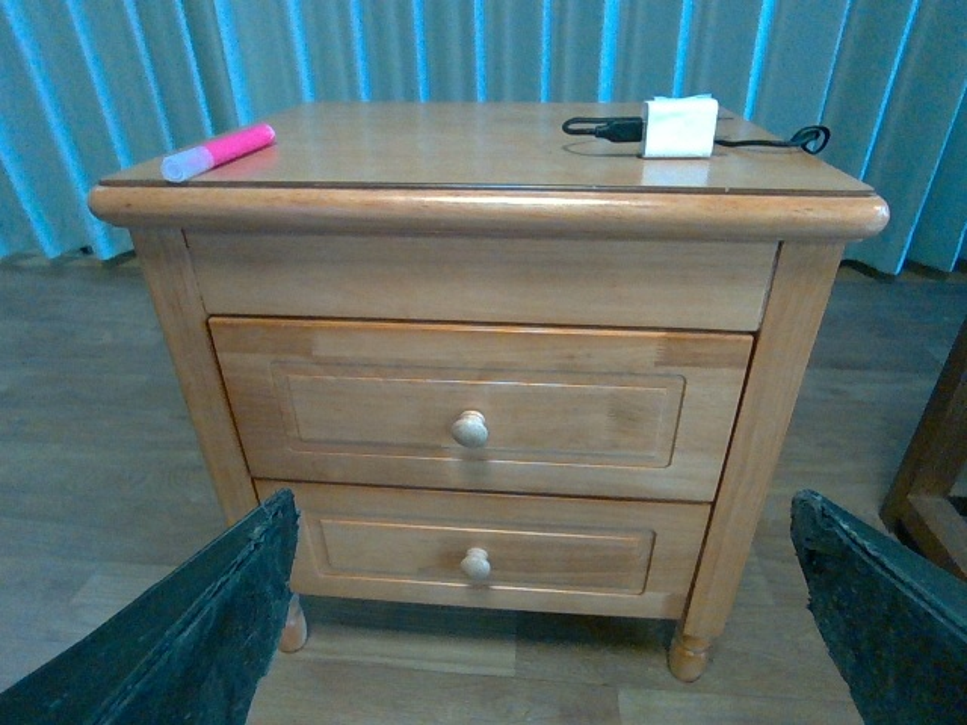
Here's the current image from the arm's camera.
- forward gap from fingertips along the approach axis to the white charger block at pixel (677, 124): 0.359 metres
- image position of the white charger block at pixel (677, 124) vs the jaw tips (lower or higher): Higher
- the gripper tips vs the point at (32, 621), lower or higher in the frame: Higher
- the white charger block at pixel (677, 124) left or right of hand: Right
